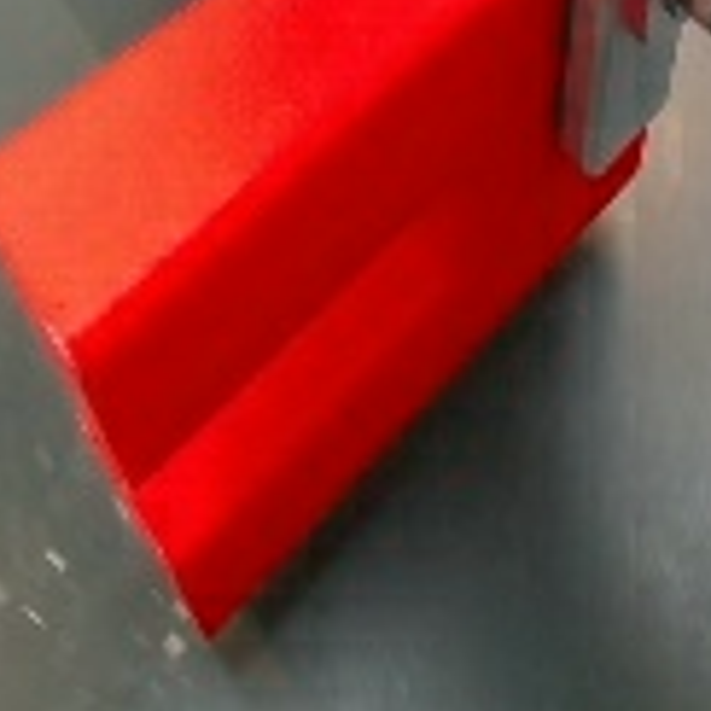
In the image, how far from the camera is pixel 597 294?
0.574ft

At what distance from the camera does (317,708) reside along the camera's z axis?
15.4cm

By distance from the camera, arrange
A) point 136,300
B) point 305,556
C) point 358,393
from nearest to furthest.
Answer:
point 136,300
point 358,393
point 305,556

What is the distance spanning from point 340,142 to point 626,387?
8.4 cm

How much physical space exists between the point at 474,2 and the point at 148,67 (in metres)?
0.039

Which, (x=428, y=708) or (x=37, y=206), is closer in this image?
(x=37, y=206)

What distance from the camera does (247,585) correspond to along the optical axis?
0.149 m

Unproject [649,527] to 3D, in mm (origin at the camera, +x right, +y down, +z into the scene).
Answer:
(51, 23, 157)

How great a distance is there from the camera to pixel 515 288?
0.161 m

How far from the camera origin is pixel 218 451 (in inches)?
5.23

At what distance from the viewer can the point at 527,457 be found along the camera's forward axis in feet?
0.541

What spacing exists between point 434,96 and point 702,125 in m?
0.100

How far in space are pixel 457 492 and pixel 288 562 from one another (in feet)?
0.100

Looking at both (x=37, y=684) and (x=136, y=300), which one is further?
(x=37, y=684)

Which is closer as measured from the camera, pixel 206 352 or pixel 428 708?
pixel 206 352

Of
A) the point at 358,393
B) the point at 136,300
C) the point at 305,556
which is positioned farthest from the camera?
the point at 305,556

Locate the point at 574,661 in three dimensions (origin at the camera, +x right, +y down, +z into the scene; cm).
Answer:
(3.6, 3.8, 15.1)

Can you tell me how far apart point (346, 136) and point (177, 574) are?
0.180 feet

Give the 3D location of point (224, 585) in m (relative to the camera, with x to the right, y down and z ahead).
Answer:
(-0.019, 0.025, 0.144)

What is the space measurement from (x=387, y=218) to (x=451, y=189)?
0.54 inches

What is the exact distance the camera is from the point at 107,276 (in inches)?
3.86

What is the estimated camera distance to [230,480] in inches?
5.26

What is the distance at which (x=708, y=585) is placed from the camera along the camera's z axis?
15.2 cm
